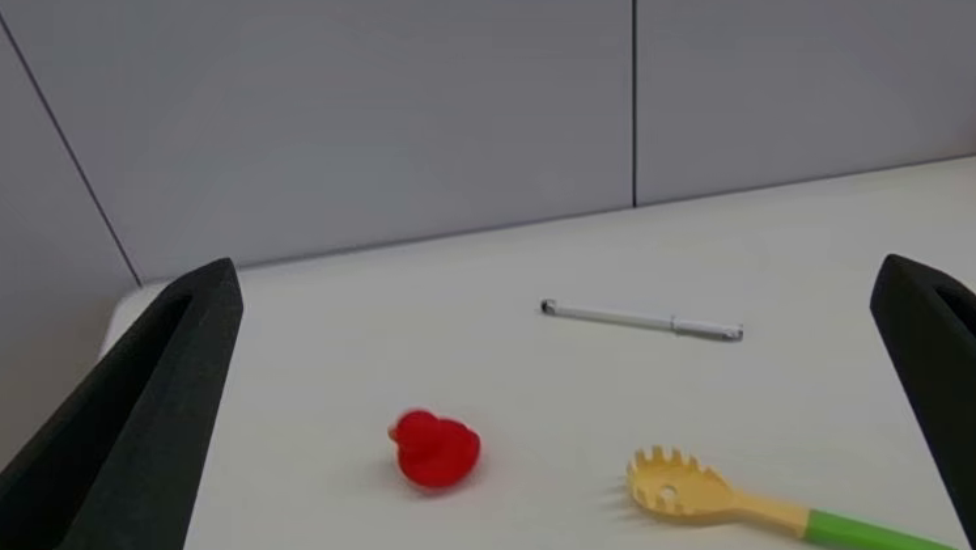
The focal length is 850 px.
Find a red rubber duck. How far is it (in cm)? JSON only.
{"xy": [436, 443], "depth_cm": 49.0}
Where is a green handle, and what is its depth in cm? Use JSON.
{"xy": [837, 532], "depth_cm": 43.9}
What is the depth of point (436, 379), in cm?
56.9
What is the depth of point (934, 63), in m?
0.62
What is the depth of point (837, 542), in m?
0.45
